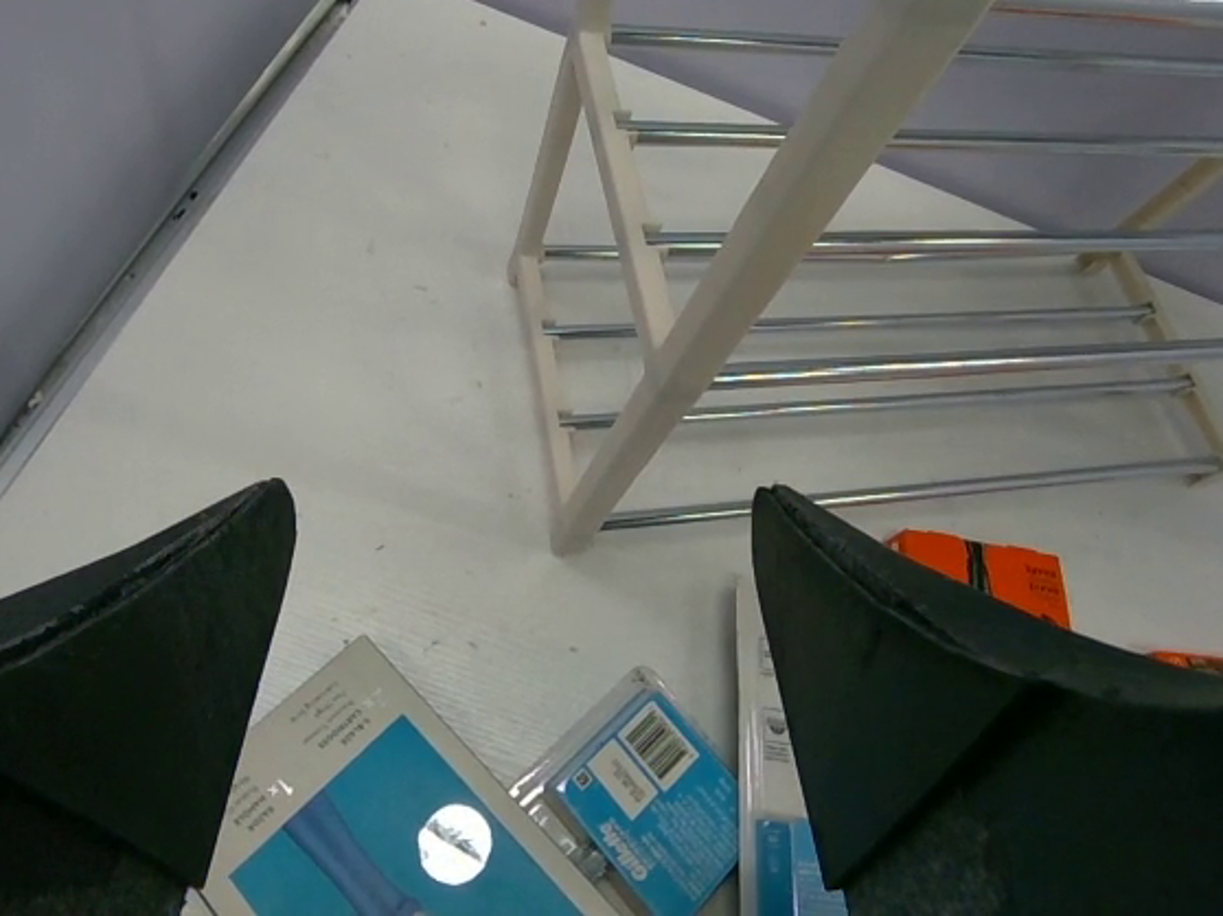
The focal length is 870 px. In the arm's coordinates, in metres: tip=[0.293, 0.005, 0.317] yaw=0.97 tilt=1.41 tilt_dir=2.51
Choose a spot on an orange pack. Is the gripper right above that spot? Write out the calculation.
Orange pack: pixel (1024, 577)
Spot straight below the gripper: (423, 730)
Offset right in the image: about 0.330 m
Offset up in the image: about 0.098 m
Image right, in the arm's axes = (cos(yaw), sin(yaw)) = (cos(0.97), sin(0.97)) = (0.565, 0.825)
Image up, in the arm's axes = (-sin(yaw), cos(yaw)) = (-0.825, 0.565)
Move = offset right * image right + offset up * image up = 0.330 * (0.565, 0.825) + 0.098 * (-0.825, 0.565) = (0.106, 0.328) m
Target = tip + move = (0.293, 0.005) + (0.106, 0.328) = (0.399, 0.333) m
Distance to move = sqrt(0.106^2 + 0.328^2) = 0.345 m
Lined up (within 0.02 m)? 0.345 >= 0.02, so no
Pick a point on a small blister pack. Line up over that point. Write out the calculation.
Small blister pack: pixel (634, 794)
Spot straight below the gripper: (423, 730)
Offset right in the image: about 0.100 m
Offset up in the image: about -0.020 m
Image right, in the arm's axes = (cos(yaw), sin(yaw)) = (cos(0.97), sin(0.97)) = (0.565, 0.825)
Image up, in the arm's axes = (-sin(yaw), cos(yaw)) = (-0.825, 0.565)
Move = offset right * image right + offset up * image up = 0.100 * (0.565, 0.825) + (-0.020) * (-0.825, 0.565) = (0.073, 0.071) m
Target = tip + move = (0.293, 0.005) + (0.073, 0.071) = (0.366, 0.076) m
Distance to move = sqrt(0.073^2 + 0.071^2) = 0.102 m
Already lined up (within 0.02 m)? 0.102 >= 0.02, so no
